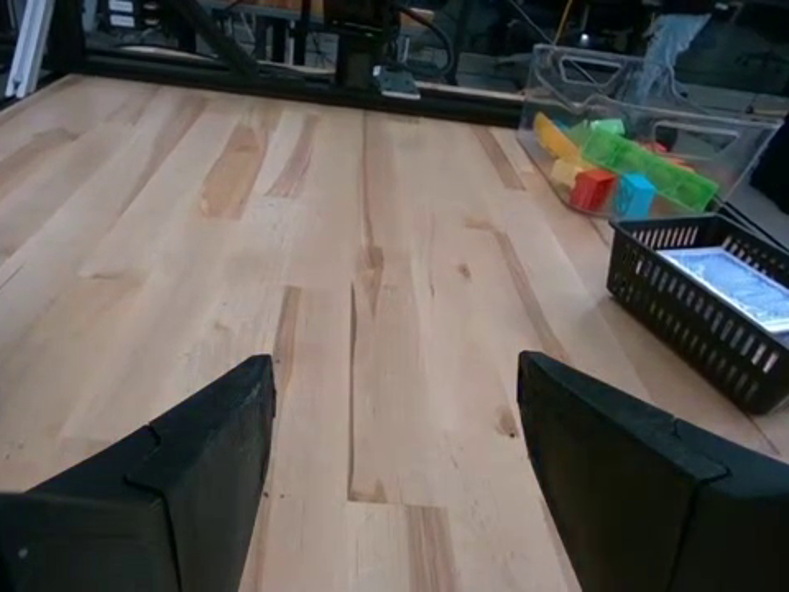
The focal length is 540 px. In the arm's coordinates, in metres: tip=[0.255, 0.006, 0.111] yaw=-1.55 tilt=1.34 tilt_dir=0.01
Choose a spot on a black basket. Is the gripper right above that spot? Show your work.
Black basket: pixel (750, 367)
Where the gripper would land: below the image
Offset right in the image ≈ 0.223 m
Offset up in the image ≈ 0.146 m
Image right, in the arm's axes = (cos(yaw), sin(yaw)) = (cos(-1.55), sin(-1.55)) = (0.021, -1.000)
Image up, in the arm's axes = (-sin(yaw), cos(yaw)) = (1.000, 0.021)
Move = offset right · image right + offset up · image up = 0.223 · (0.021, -1.000) + 0.146 · (1.000, 0.021) = (0.151, -0.220) m
Goal = tip + move = (0.255, 0.006) + (0.151, -0.220) = (0.406, -0.214) m
Distance to move = √(0.151² + (-0.220)²) = 0.267 m
Lined up (within 0.02 m)? 0.267 ≥ 0.02, so no
